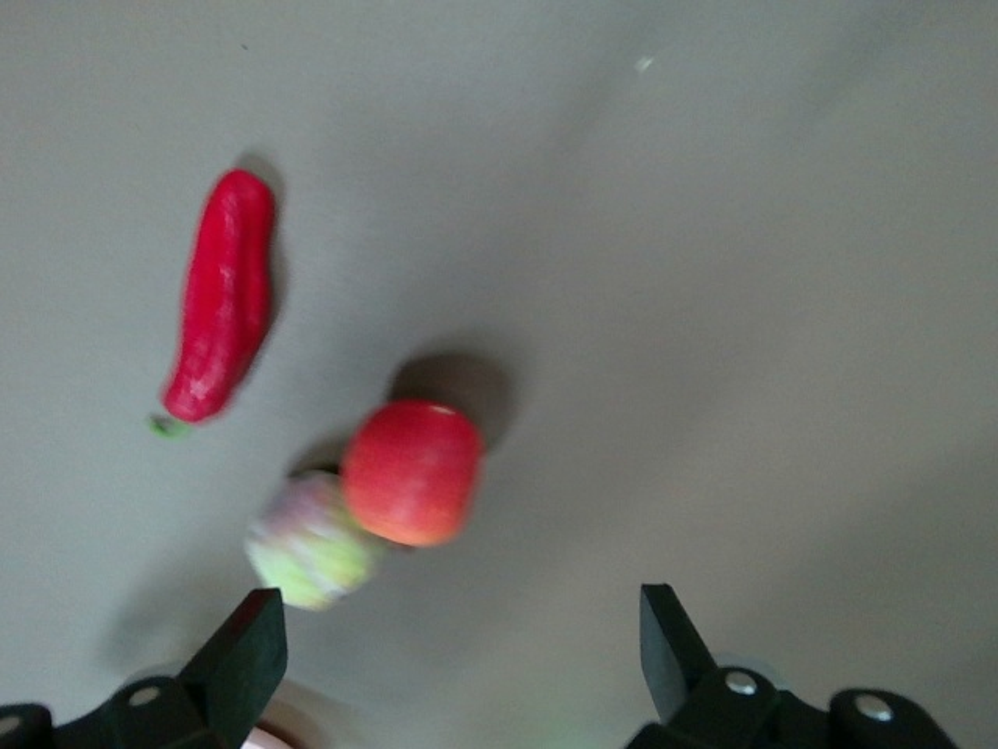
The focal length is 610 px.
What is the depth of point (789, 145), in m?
0.276
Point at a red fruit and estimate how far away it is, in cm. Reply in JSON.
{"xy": [414, 456], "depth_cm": 30.3}
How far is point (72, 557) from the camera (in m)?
0.408
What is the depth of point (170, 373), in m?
0.339
